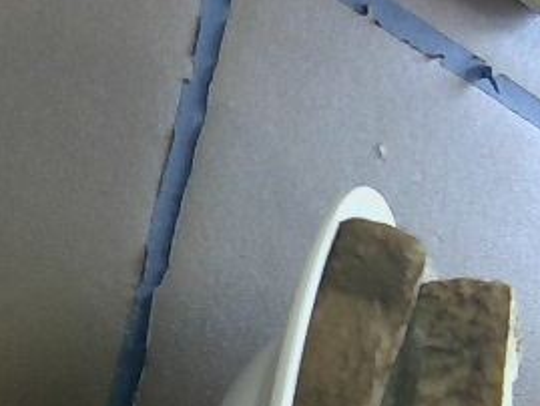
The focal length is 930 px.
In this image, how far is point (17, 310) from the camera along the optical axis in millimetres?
212

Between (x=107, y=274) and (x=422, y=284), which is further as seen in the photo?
(x=107, y=274)

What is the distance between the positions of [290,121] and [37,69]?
0.281 ft

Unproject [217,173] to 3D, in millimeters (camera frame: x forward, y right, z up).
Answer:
(256, -14, 8)

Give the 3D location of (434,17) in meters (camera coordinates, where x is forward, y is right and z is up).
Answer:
(0.323, 0.053, 0.060)

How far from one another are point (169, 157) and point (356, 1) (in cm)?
8.7

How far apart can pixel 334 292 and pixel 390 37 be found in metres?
0.148

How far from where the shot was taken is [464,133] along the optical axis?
1.114 ft

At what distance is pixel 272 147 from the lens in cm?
27.1

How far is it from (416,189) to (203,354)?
0.105 m

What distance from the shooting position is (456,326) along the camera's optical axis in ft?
0.587

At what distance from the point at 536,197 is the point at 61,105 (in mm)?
220

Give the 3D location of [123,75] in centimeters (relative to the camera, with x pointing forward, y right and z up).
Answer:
(23.2, -3.6, 3.1)

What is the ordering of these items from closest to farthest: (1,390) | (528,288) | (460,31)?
(1,390) → (460,31) → (528,288)

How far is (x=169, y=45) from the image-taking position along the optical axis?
9.54 inches

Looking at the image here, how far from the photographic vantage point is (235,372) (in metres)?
0.264

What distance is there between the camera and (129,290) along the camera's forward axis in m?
0.235

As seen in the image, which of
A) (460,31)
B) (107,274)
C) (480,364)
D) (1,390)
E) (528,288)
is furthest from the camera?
(528,288)

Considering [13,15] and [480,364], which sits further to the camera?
[13,15]

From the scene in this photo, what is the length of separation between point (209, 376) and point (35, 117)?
89mm

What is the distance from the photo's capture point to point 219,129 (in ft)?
0.841

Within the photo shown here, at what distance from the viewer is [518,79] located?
362mm

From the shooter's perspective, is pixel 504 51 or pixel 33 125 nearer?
pixel 33 125
